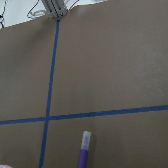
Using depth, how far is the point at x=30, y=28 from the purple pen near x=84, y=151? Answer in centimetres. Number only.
47.8
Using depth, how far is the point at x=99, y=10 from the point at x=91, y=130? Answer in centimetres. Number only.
39.0
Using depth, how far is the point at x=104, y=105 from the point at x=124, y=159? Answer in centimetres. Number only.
11.6
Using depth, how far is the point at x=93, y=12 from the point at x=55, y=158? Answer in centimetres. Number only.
44.8
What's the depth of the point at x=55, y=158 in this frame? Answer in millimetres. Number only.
333
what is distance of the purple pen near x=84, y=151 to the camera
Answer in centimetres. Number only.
31.5
